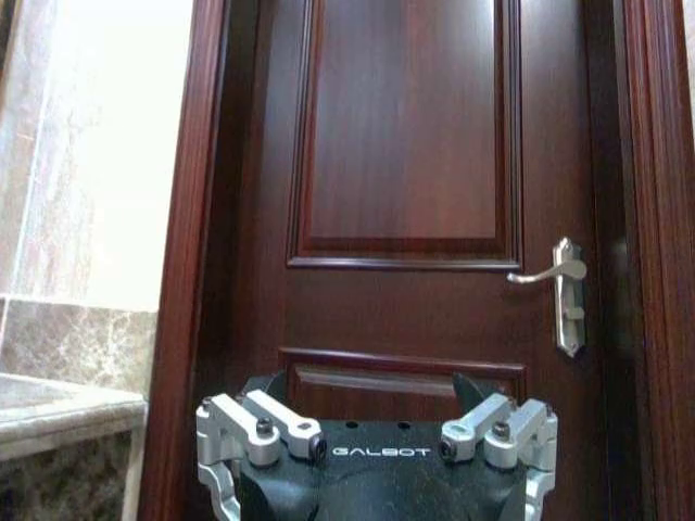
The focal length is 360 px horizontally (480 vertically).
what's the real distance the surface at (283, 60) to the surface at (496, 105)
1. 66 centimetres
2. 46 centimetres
2
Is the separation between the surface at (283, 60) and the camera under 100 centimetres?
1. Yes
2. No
1
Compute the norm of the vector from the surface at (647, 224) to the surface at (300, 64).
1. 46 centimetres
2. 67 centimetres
2
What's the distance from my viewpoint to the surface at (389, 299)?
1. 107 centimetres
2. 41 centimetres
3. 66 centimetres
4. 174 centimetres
3
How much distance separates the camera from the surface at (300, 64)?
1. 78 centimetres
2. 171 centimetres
1
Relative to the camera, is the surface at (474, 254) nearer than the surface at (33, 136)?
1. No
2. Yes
2
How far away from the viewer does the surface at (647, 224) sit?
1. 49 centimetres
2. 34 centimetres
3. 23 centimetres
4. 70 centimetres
1
